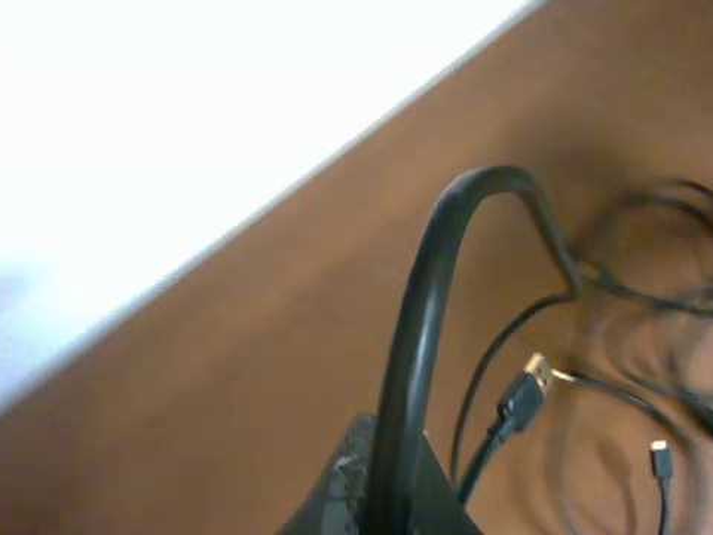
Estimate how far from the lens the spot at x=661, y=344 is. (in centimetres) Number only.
42
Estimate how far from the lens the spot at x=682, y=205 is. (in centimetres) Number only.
47
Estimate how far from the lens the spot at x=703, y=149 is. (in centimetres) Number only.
50
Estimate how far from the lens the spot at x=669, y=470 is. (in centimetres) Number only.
37
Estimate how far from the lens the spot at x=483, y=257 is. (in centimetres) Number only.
52
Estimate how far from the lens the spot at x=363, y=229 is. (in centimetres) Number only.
58
